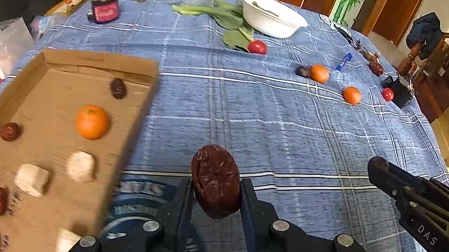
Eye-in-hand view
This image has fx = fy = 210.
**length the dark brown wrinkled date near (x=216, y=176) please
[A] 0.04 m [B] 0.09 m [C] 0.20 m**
A

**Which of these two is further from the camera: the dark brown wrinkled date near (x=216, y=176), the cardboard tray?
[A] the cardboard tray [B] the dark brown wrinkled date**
A

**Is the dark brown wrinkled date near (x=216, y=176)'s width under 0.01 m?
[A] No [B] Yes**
A

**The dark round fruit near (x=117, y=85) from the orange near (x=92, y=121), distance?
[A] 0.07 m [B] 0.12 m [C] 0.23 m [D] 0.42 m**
A

